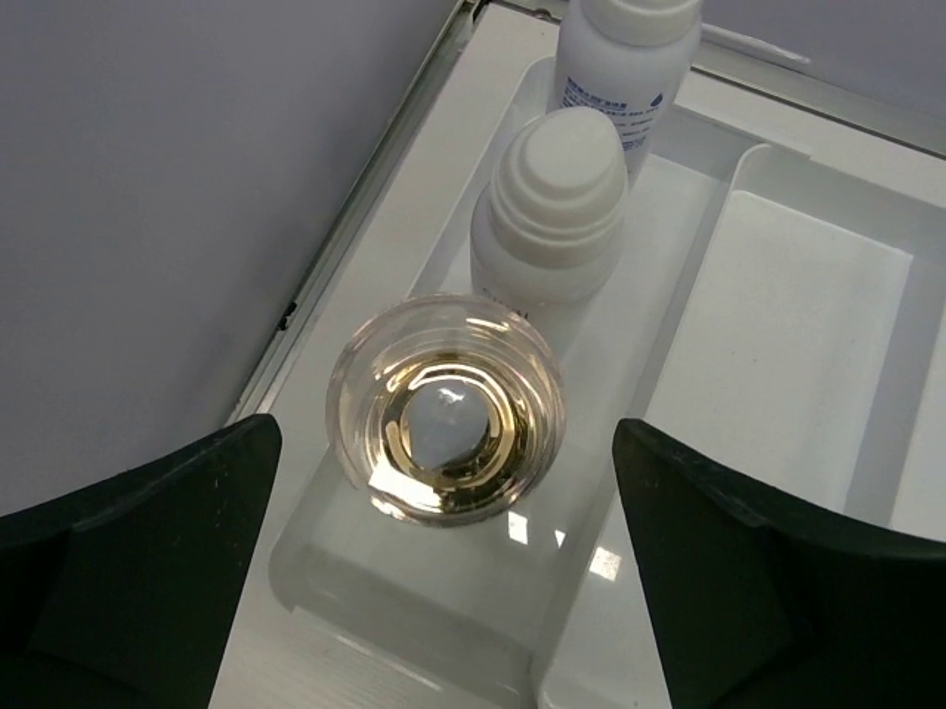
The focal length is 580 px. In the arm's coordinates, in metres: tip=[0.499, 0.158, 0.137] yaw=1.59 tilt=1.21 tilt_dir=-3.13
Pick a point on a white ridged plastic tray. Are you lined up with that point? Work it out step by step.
White ridged plastic tray: pixel (467, 604)
Spot straight below the gripper: (451, 485)
Offset right in the image ≈ 0.008 m
Offset up in the image ≈ -0.049 m
Image right, in the arm's axes = (cos(yaw), sin(yaw)) = (cos(1.59), sin(1.59)) = (-0.019, 1.000)
Image up, in the arm's axes = (-sin(yaw), cos(yaw)) = (-1.000, -0.019)
Move = offset right × image right + offset up × image up = 0.008 × (-0.019, 1.000) + (-0.049) × (-1.000, -0.019) = (0.049, 0.009) m
Target = tip + move = (0.499, 0.158) + (0.049, 0.009) = (0.548, 0.167) m
Distance to move = √(0.049² + 0.009²) = 0.050 m
Lined up (within 0.02 m)? 0.050 ≥ 0.02, so no
